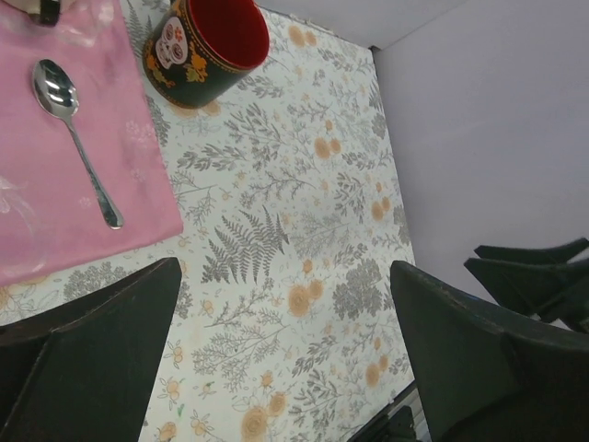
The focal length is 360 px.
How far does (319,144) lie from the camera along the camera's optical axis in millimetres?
625

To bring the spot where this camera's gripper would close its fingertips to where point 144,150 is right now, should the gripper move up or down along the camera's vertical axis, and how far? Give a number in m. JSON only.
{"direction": "up", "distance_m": 0.099}

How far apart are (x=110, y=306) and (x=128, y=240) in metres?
0.305

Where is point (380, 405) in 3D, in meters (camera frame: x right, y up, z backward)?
(0.164, -0.319, -0.632)

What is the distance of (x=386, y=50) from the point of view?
0.835 m

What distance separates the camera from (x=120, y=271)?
0.368 m

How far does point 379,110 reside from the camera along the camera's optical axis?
78.8 cm

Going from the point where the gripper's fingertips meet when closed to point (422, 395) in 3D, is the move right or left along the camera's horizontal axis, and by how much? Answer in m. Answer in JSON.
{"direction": "right", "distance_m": 0.045}

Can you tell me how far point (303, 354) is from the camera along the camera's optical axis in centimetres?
52.3

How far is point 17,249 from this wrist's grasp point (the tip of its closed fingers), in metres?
0.280

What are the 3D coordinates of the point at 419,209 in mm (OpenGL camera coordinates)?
(299, 34, -817)

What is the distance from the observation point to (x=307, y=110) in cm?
61.7

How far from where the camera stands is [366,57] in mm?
789

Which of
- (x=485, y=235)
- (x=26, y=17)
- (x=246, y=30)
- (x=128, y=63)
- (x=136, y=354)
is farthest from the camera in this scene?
(x=485, y=235)

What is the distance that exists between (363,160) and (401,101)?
0.216 meters

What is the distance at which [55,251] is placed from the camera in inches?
12.87

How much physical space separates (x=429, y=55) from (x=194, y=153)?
594 mm

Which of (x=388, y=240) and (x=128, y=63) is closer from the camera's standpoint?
(x=128, y=63)

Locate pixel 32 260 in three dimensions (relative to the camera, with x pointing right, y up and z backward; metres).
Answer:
(-0.223, -0.031, -0.313)

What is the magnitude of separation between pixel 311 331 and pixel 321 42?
524 millimetres

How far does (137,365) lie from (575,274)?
1.314 feet

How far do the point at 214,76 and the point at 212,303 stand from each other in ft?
0.850

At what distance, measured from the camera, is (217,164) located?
18.60 inches

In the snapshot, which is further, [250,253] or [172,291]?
[250,253]

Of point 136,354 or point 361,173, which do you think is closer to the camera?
point 136,354

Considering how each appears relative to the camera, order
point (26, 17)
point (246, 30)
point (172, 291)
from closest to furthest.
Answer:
point (172, 291) → point (26, 17) → point (246, 30)

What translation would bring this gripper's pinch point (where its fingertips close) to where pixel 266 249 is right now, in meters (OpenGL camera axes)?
(-0.028, -0.017, -0.357)
